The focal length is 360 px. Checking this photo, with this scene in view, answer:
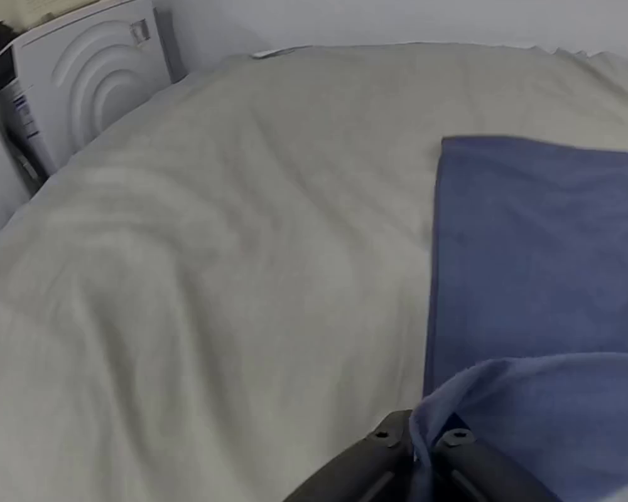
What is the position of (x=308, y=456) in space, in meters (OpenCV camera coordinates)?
(-0.009, 0.113, 0.180)

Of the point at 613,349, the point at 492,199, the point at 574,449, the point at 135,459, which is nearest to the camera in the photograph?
the point at 574,449

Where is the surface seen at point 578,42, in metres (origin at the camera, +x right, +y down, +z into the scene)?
(0.721, -0.634, 0.725)

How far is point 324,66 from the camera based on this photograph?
72.6cm

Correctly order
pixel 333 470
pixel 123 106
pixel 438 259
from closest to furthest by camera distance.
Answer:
pixel 333 470, pixel 438 259, pixel 123 106

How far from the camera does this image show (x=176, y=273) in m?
0.31

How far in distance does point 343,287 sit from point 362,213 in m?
0.08

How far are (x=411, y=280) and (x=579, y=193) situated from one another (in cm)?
19.4

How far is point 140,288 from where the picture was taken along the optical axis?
1.018 feet

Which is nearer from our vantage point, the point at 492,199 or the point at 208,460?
the point at 208,460

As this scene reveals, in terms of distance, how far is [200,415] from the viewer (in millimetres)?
212

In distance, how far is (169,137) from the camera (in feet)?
1.92

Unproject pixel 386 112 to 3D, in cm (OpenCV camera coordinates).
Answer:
(9.5, -19.7, 47.5)

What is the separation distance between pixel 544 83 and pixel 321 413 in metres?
0.64

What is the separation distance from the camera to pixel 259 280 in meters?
0.28

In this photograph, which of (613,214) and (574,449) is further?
(613,214)

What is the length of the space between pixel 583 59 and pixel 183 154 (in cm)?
87.8

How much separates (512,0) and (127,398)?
3.822ft

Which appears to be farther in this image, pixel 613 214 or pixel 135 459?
pixel 613 214

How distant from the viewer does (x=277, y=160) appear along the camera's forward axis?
0.42 meters

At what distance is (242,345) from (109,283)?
181 mm

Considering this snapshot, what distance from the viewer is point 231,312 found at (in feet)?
0.88

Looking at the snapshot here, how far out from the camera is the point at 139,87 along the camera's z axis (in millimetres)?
1016
